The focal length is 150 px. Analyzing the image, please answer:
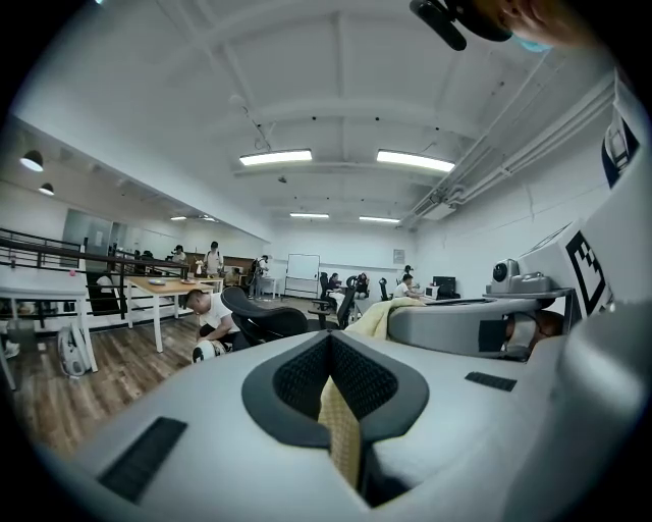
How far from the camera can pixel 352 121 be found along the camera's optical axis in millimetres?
2302

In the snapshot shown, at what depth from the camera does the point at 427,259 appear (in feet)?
16.480

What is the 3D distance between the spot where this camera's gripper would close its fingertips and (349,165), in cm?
390.7

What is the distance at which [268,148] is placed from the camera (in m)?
2.170

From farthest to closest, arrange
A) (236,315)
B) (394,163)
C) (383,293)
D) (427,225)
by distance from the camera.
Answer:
(427,225), (383,293), (394,163), (236,315)

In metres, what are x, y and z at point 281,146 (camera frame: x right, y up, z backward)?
(-1.035, 2.527, -2.959)

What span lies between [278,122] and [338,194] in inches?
107.77

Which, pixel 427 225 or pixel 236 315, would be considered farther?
pixel 427 225

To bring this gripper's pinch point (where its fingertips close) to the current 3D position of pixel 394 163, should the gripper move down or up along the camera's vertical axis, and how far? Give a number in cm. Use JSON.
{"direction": "up", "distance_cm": 226.7}

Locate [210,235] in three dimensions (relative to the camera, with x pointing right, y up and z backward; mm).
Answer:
(-5492, 1080, -6173)

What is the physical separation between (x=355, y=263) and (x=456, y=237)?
11.848 feet

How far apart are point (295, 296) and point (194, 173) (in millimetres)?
5182

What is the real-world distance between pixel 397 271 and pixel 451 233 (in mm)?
2563

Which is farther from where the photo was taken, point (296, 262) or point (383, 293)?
point (296, 262)

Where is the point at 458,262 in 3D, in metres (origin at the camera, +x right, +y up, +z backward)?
(3.541, -0.123, -3.415)

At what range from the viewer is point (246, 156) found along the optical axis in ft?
7.116

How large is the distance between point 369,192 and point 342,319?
387.8cm

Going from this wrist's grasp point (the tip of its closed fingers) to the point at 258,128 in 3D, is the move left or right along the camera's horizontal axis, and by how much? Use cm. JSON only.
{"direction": "left", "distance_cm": 106.0}

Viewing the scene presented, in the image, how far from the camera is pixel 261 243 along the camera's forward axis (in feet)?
20.931

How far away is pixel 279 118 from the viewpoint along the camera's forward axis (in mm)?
2169

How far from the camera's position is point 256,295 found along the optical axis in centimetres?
563.0

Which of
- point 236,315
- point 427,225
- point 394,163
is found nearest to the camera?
point 236,315

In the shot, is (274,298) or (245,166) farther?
(274,298)

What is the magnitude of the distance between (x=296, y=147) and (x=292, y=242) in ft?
12.551

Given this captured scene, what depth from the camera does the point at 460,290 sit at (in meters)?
3.229

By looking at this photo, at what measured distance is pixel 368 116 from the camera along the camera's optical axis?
214.7 cm

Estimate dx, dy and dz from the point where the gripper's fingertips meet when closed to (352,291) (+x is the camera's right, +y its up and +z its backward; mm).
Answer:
(316, -368, -1806)
